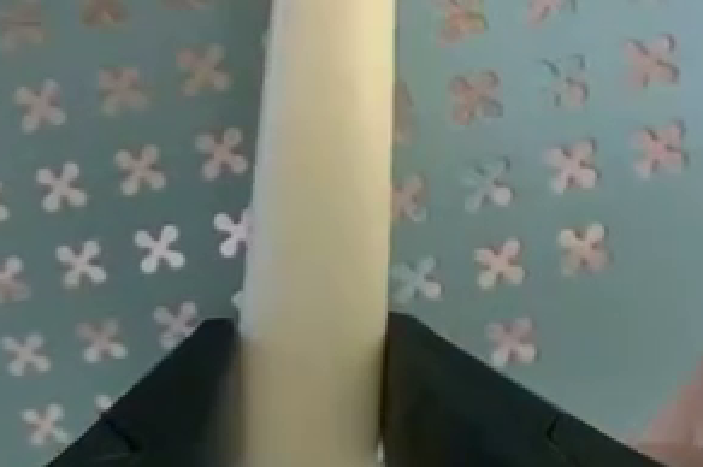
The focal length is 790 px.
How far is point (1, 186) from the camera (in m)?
0.10
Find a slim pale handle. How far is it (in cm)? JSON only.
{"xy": [316, 232], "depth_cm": 10.0}
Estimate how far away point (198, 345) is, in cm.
9.5
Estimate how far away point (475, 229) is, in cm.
10.2
